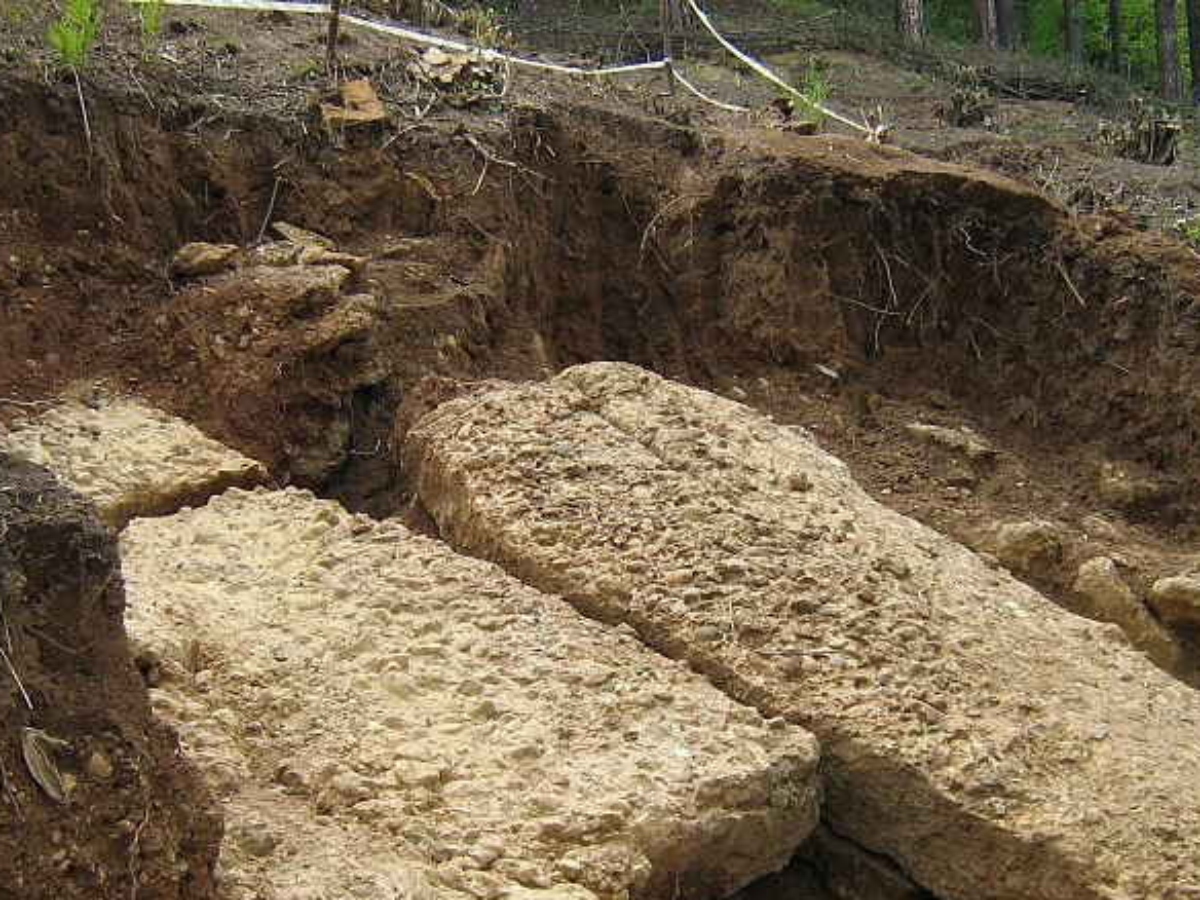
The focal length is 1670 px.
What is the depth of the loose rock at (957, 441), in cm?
552.3
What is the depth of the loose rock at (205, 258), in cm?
509.0
